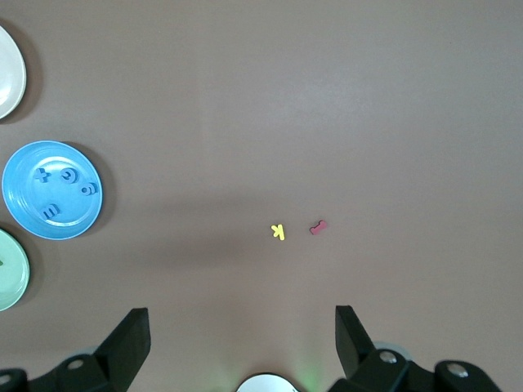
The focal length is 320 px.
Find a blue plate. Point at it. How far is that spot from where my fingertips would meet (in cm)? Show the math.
Where the fingertips would meet: at (242, 312), depth ≈ 16.4 cm
Blue plate: at (51, 184), depth ≈ 63.4 cm
Ahead = object depth − fingertip depth = 63.4 − 16.4 = 47.0 cm
Right of the fingertips ≈ -41.7 cm
Down from the fingertips ≈ -8.6 cm
Total distance = √(ahead² + right² + down²) = √(47.0² + (-41.7)² + (-8.6)²) = 63.4 cm
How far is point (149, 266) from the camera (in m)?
0.670
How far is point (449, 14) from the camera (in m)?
0.571
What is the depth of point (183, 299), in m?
0.682
